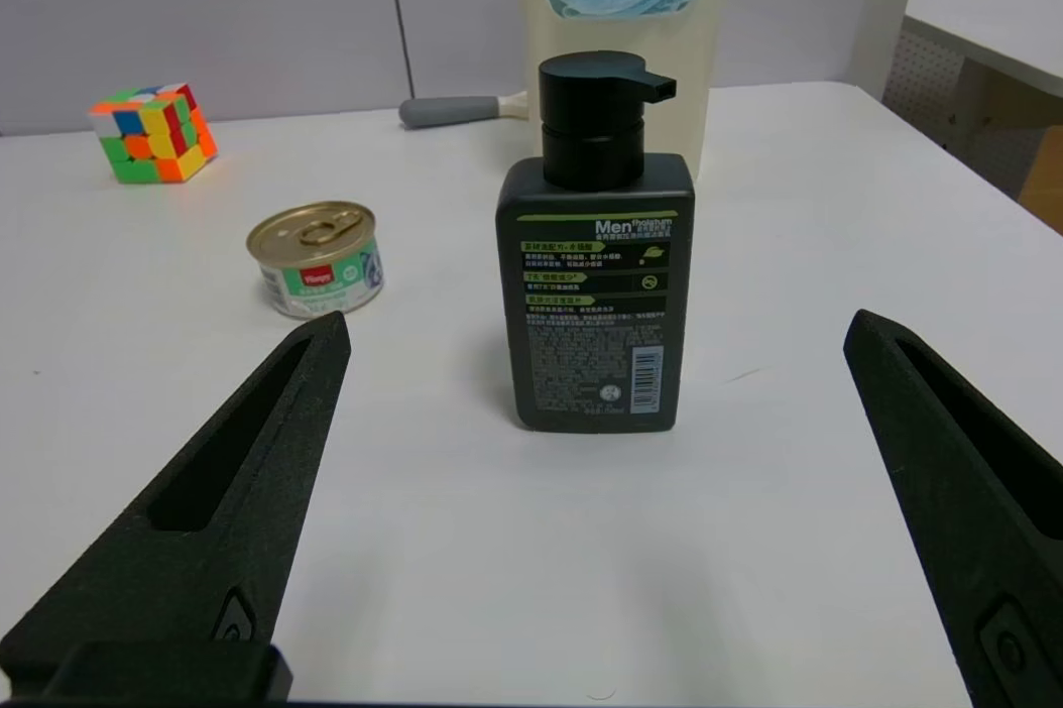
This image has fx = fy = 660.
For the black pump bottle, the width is 6.1 centimeters.
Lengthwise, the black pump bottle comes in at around 13.6 centimeters.
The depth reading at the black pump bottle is 19.9 centimeters.
